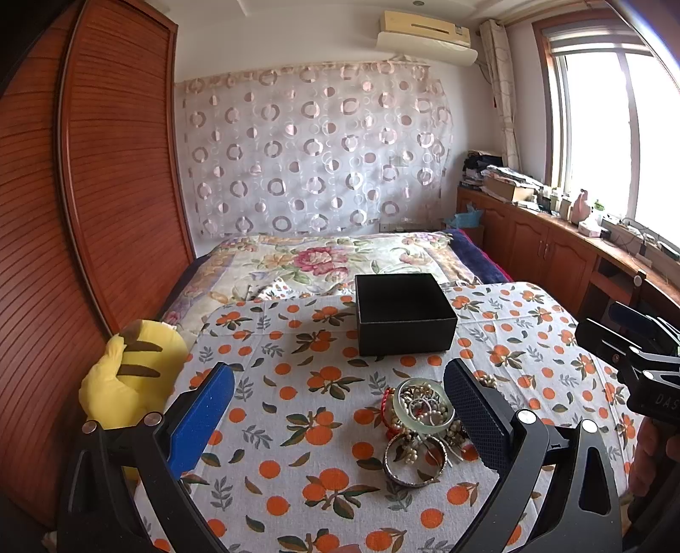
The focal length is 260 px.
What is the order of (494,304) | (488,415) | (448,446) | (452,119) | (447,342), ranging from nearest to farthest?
1. (488,415)
2. (448,446)
3. (447,342)
4. (494,304)
5. (452,119)

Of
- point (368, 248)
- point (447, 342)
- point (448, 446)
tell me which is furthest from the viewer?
point (368, 248)

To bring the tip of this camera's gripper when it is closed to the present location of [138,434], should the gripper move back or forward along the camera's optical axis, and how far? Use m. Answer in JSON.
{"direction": "back", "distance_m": 0.079}

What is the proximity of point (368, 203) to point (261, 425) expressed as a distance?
212.2 cm

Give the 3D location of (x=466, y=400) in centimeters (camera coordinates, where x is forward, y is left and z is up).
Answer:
(8.5, -4.8, -4.2)

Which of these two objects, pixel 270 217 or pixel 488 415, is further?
pixel 270 217

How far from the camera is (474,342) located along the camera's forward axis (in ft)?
1.14

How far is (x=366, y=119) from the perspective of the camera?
1.78 meters

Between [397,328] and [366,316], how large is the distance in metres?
0.09

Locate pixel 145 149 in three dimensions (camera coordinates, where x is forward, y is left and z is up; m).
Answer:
(0.750, 0.810, 0.585)

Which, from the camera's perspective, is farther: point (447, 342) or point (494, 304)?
point (494, 304)

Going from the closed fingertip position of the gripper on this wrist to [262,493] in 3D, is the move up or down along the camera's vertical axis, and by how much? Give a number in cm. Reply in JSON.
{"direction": "down", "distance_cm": 15.4}

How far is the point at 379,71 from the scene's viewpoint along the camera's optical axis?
156.6 cm

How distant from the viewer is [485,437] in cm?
6.7

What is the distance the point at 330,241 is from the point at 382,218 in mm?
958

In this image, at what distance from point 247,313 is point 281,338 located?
0.331ft

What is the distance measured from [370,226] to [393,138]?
2.626 feet

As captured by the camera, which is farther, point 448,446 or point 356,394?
point 356,394

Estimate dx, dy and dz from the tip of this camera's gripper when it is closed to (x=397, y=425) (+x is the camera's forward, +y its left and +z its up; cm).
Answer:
(10.2, -5.8, -10.0)

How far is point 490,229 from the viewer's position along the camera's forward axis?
1747mm

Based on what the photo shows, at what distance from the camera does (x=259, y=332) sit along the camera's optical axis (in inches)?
15.38

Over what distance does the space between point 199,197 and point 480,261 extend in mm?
2165

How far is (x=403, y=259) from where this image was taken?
48.81 inches

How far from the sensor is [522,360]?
0.985ft

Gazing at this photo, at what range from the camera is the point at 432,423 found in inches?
9.26

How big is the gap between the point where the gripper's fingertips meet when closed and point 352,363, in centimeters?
20.9

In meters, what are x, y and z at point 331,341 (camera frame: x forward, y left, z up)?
(0.369, 0.012, -0.074)
